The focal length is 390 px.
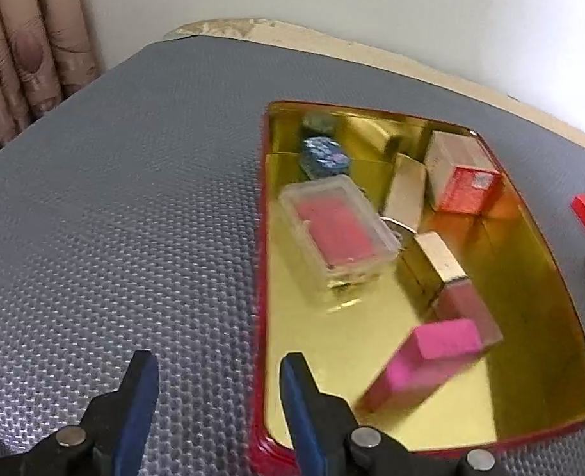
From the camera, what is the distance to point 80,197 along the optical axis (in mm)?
264

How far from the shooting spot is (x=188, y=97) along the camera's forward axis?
1.232 feet

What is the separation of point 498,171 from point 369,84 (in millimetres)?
225

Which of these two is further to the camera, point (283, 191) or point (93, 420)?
point (283, 191)

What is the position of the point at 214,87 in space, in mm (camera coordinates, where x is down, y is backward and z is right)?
(-162, -394, -78)

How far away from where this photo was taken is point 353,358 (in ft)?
0.675

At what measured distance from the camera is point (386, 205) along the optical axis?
0.260 metres

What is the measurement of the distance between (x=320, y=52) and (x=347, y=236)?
1.164ft

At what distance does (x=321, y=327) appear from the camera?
21.6 centimetres

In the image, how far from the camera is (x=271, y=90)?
1.307ft

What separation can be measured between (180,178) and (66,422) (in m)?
0.191

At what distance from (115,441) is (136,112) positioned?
0.348 meters

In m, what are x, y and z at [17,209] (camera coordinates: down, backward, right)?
(-0.024, -0.248, -0.209)

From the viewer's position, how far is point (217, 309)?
214 mm

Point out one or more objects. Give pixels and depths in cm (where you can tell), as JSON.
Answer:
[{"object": "small blue tin", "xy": [324, 157], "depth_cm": 27.7}, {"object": "clear case", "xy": [336, 234]}, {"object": "gold-capped bottle", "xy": [448, 272], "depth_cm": 22.2}, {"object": "red carton", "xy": [468, 182], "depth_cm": 26.5}, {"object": "gold tray", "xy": [538, 416]}, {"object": "pink block", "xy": [429, 359], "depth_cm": 14.3}]

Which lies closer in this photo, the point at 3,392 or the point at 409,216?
the point at 3,392

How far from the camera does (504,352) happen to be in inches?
8.45

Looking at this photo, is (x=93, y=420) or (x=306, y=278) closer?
(x=93, y=420)
